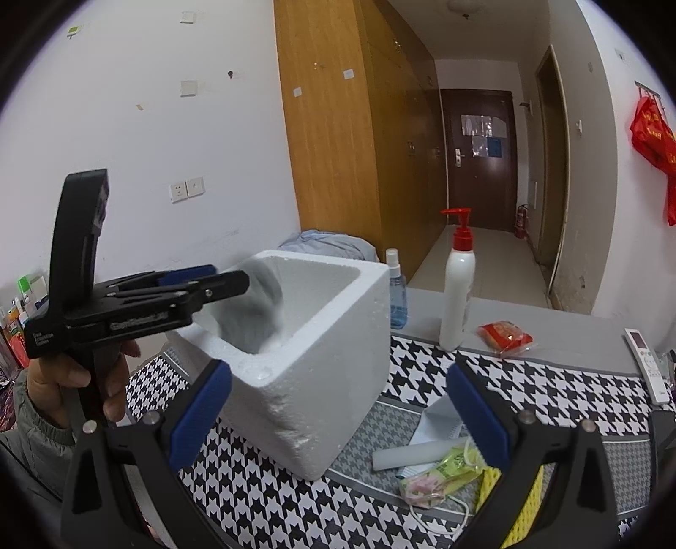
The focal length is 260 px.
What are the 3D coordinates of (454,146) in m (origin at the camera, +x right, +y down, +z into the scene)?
(1.629, -1.975, 2.971)

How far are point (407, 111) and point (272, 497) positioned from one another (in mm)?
2198

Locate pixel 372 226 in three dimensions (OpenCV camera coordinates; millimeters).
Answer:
(200, -353, 1471)

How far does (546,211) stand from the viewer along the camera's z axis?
186.6 centimetres

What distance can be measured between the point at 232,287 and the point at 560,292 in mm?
2069

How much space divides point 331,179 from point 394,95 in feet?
2.592

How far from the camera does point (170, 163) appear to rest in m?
0.885

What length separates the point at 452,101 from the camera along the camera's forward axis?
8.692ft

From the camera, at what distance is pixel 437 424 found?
0.244 meters

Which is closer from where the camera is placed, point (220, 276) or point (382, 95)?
point (220, 276)

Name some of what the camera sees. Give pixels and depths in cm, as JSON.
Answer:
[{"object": "soft mask", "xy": [427, 486], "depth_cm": 15.7}, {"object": "houndstooth table", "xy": [261, 503], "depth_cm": 18.1}]

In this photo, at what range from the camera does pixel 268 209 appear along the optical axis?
145.9cm

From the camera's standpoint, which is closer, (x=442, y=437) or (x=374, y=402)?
(x=442, y=437)

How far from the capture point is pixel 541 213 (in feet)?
6.681

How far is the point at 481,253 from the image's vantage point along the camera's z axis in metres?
2.532

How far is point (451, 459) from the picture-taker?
0.168 meters

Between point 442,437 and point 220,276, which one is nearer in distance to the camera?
point 220,276

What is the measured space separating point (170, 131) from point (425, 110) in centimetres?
234.3
